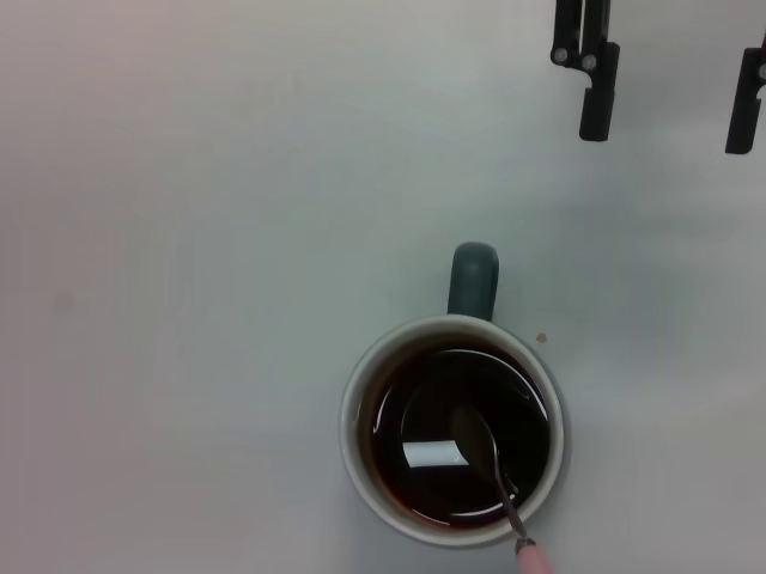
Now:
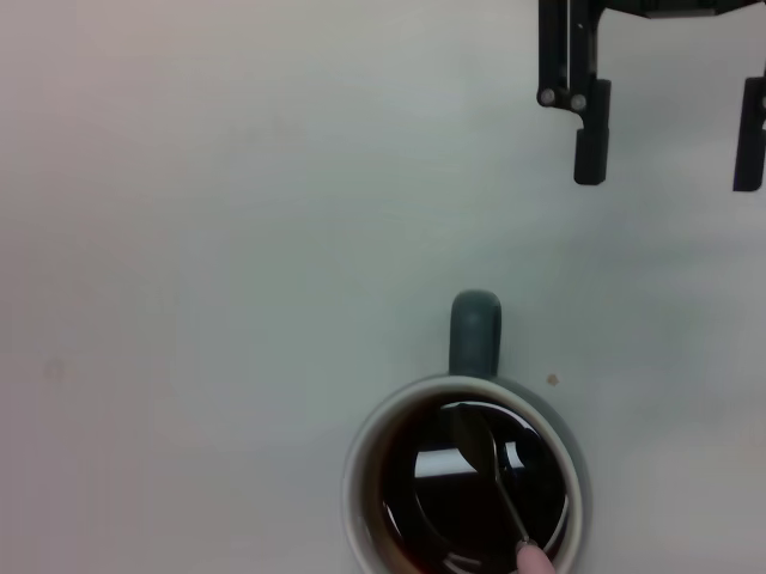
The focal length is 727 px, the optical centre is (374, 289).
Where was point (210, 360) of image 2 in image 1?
[215, 300]
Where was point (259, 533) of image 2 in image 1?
[252, 466]
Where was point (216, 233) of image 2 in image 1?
[228, 179]
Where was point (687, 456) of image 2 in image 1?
[664, 415]
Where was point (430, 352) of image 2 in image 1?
[428, 305]
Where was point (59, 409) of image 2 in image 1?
[65, 338]
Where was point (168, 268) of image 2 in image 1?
[180, 210]
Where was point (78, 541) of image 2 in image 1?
[76, 463]
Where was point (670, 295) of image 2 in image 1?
[660, 265]
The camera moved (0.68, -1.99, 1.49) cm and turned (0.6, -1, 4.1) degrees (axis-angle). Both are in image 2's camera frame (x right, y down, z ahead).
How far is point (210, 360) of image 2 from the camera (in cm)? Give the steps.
In image 1: (215, 300)
Lens distortion: small
With the camera's turn undone = (215, 300) rotated by (-0.6, 1, -4.1) degrees = (230, 318)
Disparity in y = 318 − 360 = -42 px
Pixels from centre = 318 − 289 = 29 px
Depth = (focal length × move down − pixels from centre × move ahead) ÷ disparity = (727 × (-1.99) − 29 × 1.49) ÷ (-42) = (-1446.73 − 43.21) ÷ (-42) = -1489.94 ÷ (-42) = 35.5 cm
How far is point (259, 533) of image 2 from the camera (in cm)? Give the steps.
In image 1: (252, 466)
Lens distortion: small
With the camera's turn undone = (252, 466) rotated by (-0.6, 1, -4.1) degrees = (278, 481)
Disparity in y = 481 − 533 = -52 px
Pixels from centre = 481 − 289 = 192 px
Depth = (focal length × move down − pixels from centre × move ahead) ÷ disparity = (727 × (-1.99) − 192 × 1.49) ÷ (-52) = (-1446.73 − 286.08) ÷ (-52) = -1732.81 ÷ (-52) = 33.3 cm
